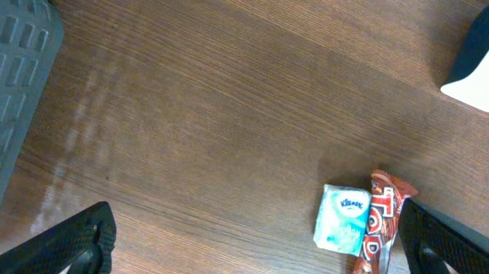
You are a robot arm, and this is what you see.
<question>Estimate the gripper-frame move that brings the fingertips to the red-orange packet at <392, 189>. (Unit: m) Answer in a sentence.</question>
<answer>You'd move 0.155 m to the right, 0.154 m down and 0.192 m forward.</answer>
